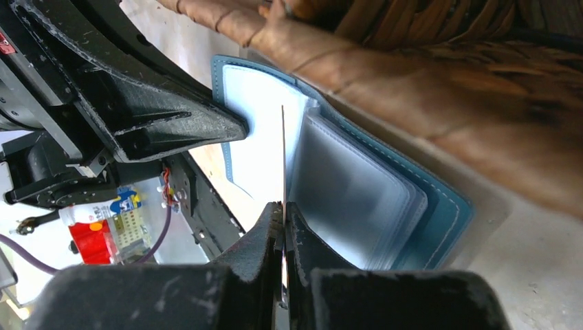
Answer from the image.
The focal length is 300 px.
camera-to-pixel 270,95 distance (inches): 6.4
farther one between pixel 145,74 and pixel 567,284: pixel 145,74
pixel 3,129 depth from viewpoint (inches): 7.8
